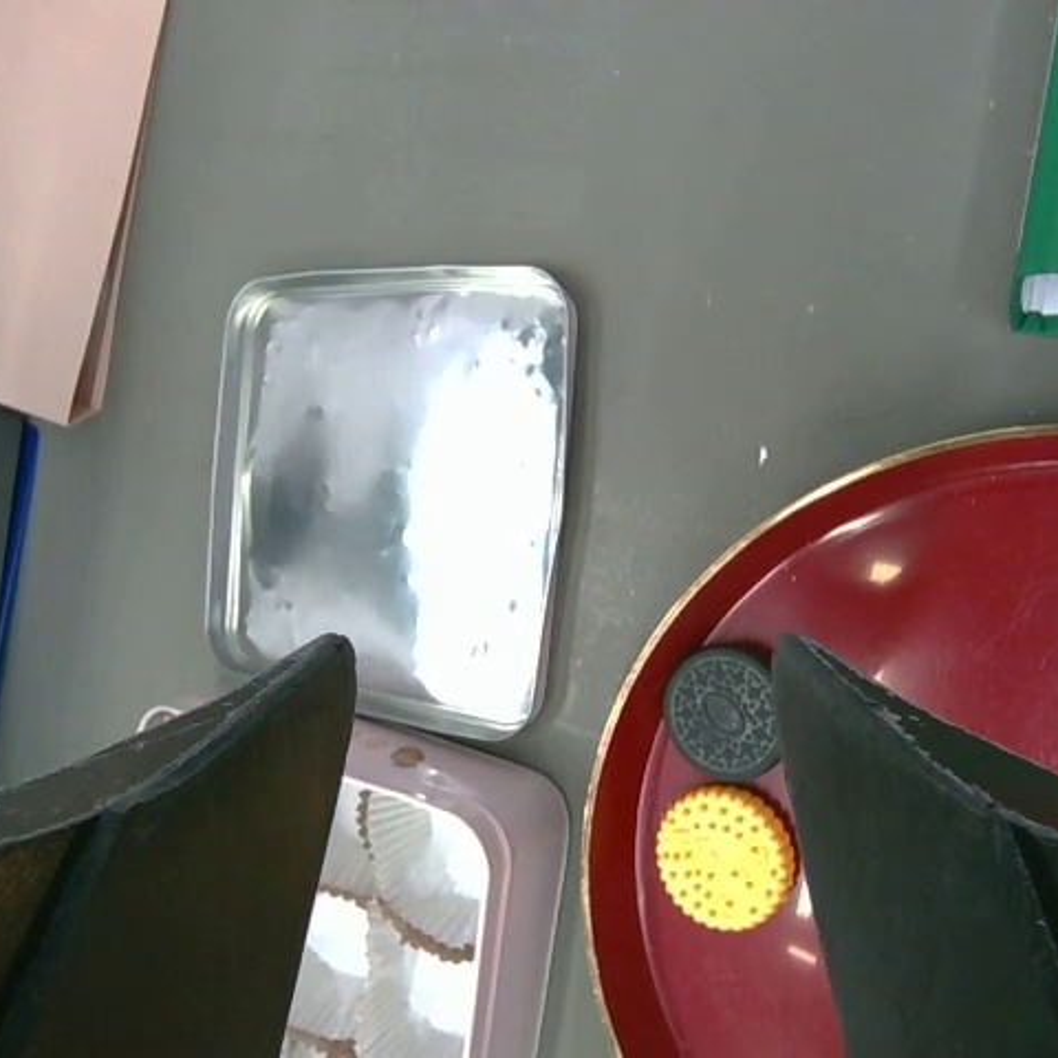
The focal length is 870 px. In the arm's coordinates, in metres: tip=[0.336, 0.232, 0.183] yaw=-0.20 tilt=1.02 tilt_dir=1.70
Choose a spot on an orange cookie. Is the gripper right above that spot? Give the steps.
Orange cookie: pixel (724, 843)
Spot straight below the gripper: (789, 622)
Gap right in the picture ≈ -0.021 m
Gap up in the picture ≈ -0.075 m
Picture right, in the arm's axes = (cos(yaw), sin(yaw)) = (cos(-0.20), sin(-0.20)) = (0.980, -0.199)
Picture up, in the arm's axes = (-sin(yaw), cos(yaw)) = (0.199, 0.980)
Move = gap right × picture right + gap up × picture up = -0.021 × (0.980, -0.199) + (-0.075) × (0.199, 0.980) = (-0.036, -0.069) m
Goal = tip + move = (0.336, 0.232) + (-0.036, -0.069) = (0.300, 0.163) m
Distance to move = √((-0.036)² + (-0.069)²) = 0.078 m
Lined up (within 0.02 m)? 0.078 ≥ 0.02, so no
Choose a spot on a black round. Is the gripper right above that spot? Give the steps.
Black round: pixel (719, 710)
Spot straight below the gripper: (789, 622)
Gap right in the picture ≈ -0.021 m
Gap up in the picture ≈ -0.030 m
Picture right, in the arm's axes = (cos(yaw), sin(yaw)) = (cos(-0.20), sin(-0.20)) = (0.980, -0.199)
Picture up, in the arm's axes = (-sin(yaw), cos(yaw)) = (0.199, 0.980)
Move = gap right × picture right + gap up × picture up = -0.021 × (0.980, -0.199) + (-0.030) × (0.199, 0.980) = (-0.027, -0.025) m
Goal = tip + move = (0.336, 0.232) + (-0.027, -0.025) = (0.309, 0.207) m
Distance to move = √((-0.027)² + (-0.025)²) = 0.037 m
Lined up (within 0.02 m)? 0.037 ≥ 0.02, so no
